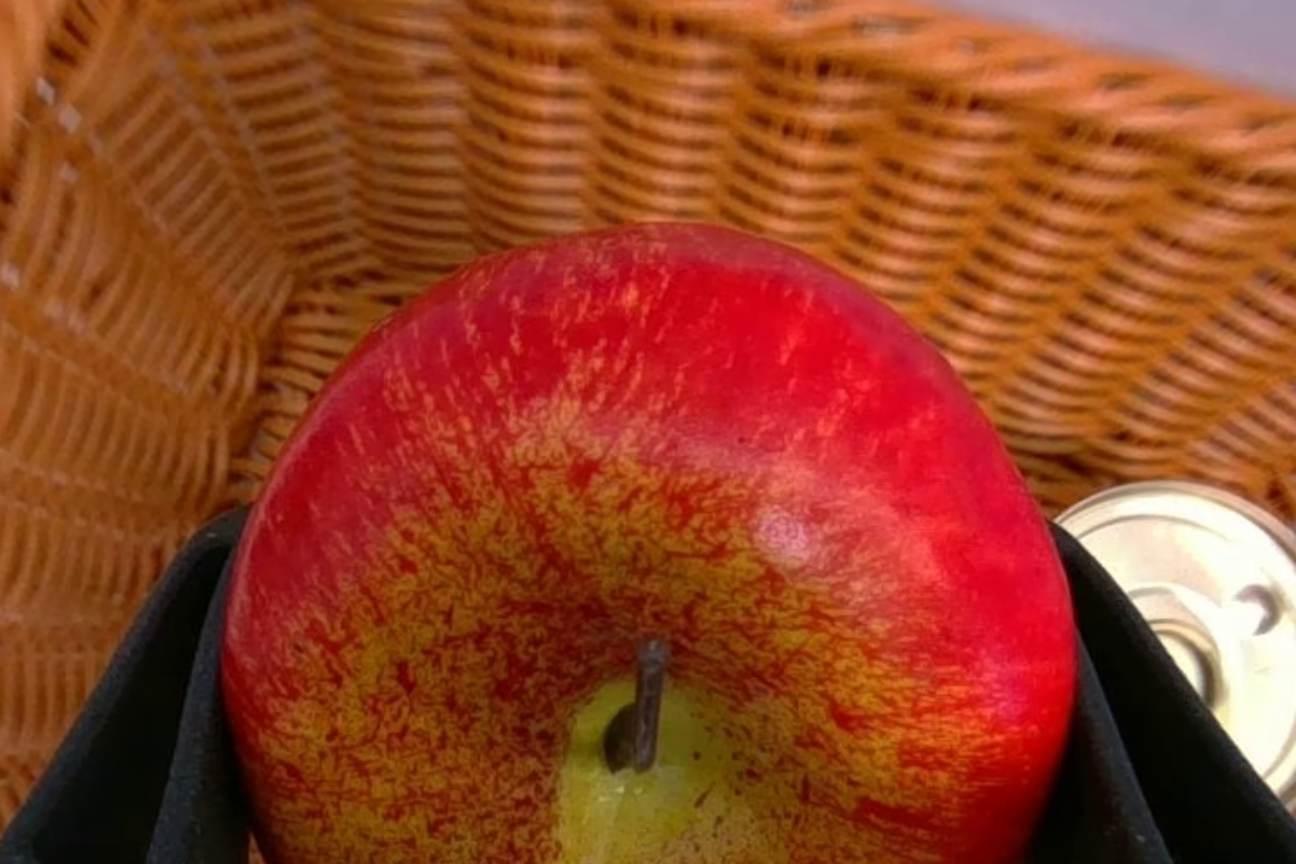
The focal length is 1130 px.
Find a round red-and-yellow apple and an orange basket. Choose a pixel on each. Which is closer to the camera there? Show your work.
Round red-and-yellow apple: pixel (641, 457), depth ~ 7.8 cm
Orange basket: pixel (1264, 298), depth ~ 20.1 cm
Depths: 7.8 < 20.1
Closer: round red-and-yellow apple
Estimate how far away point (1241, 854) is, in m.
0.08
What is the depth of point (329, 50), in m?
0.19
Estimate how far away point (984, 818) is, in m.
0.09
